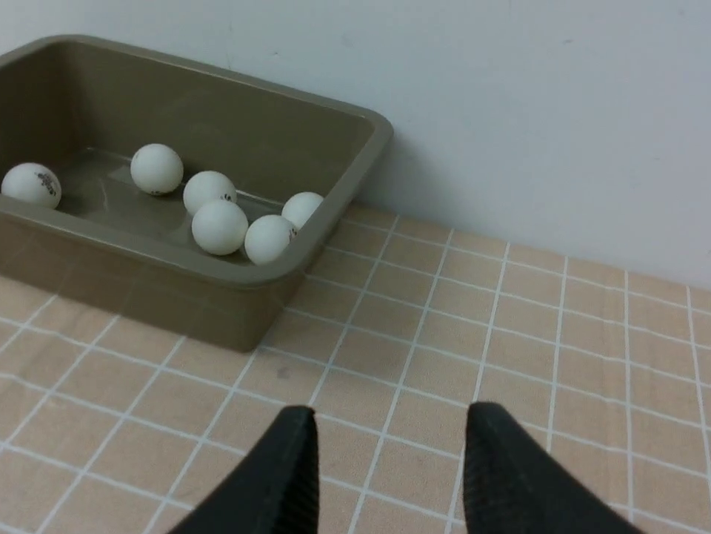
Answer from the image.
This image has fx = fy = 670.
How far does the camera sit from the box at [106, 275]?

412 millimeters

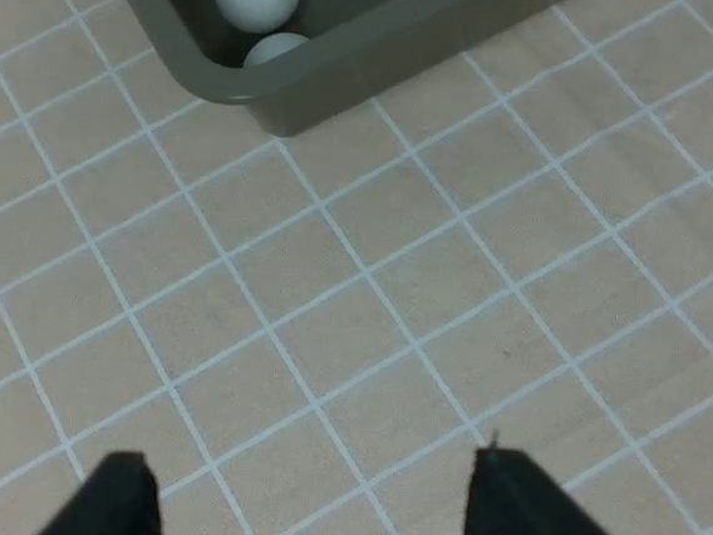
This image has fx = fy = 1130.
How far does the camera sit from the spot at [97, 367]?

473 millimeters

